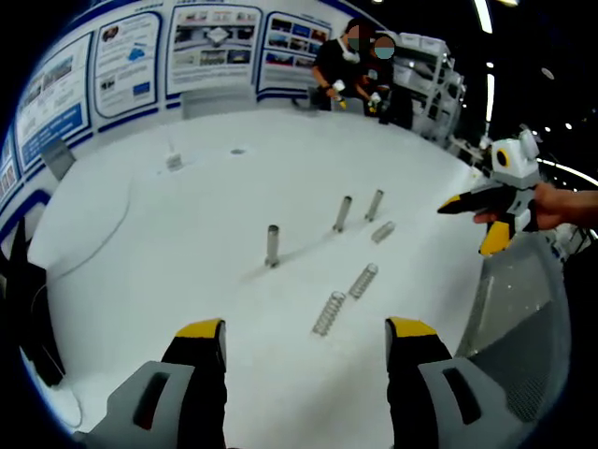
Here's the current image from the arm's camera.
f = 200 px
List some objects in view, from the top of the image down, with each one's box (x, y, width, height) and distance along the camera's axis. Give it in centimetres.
small white box: [393, 65, 23, 20]; 165.3 cm
metal cylindrical rod: [365, 190, 19, 32]; 32.2 cm
metal cylindrical rod: [333, 196, 19, 37]; 29.1 cm
metal cylindrical rod: [265, 225, 14, 43]; 22.4 cm
metal spring: [349, 264, 29, 35]; 23.1 cm
metal spring: [312, 292, 34, 45]; 19.7 cm

